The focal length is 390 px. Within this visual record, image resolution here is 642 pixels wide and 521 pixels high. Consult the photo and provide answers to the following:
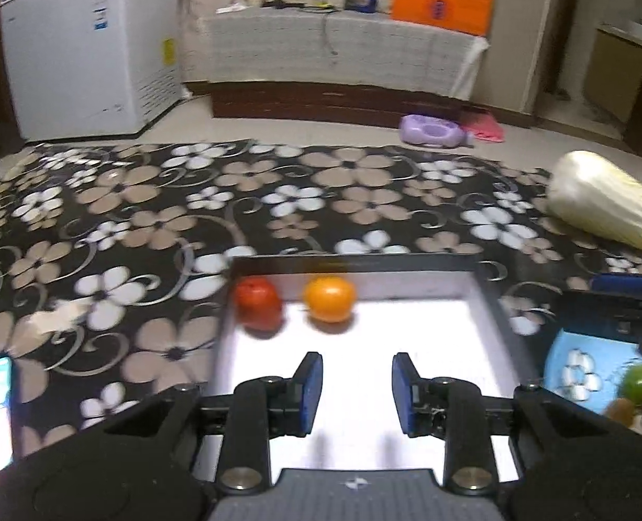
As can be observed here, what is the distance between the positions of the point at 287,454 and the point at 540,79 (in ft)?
7.45

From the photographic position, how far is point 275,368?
0.24 metres

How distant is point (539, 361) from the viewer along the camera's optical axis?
243 millimetres

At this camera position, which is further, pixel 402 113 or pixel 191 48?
pixel 191 48

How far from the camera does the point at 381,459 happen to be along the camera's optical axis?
0.19 metres

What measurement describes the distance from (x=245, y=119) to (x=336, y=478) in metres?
1.86

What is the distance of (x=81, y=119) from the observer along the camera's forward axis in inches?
59.57

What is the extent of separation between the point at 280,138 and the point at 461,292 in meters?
1.43

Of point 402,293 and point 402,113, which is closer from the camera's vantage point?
point 402,293

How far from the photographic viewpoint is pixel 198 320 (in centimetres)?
26.9

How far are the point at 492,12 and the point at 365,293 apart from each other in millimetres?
1995

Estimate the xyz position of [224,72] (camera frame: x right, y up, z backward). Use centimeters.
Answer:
(-45.0, 84.4, -159.1)

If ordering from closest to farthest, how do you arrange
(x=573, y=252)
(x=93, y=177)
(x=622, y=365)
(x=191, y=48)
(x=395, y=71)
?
1. (x=622, y=365)
2. (x=573, y=252)
3. (x=93, y=177)
4. (x=395, y=71)
5. (x=191, y=48)

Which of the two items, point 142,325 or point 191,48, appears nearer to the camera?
point 142,325

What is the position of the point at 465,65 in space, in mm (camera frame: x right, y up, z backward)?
(592, 836, -1428)

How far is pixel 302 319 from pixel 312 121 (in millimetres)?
1599

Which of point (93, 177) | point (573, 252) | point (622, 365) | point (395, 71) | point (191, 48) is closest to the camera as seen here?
point (622, 365)

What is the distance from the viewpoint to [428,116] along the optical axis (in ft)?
5.32

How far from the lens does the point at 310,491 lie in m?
0.06

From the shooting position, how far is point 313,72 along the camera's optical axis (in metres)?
1.56

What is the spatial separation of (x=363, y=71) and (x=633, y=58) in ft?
7.51

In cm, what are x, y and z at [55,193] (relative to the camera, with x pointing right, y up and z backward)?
(-33.1, 8.5, -40.0)

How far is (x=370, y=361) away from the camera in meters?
0.24
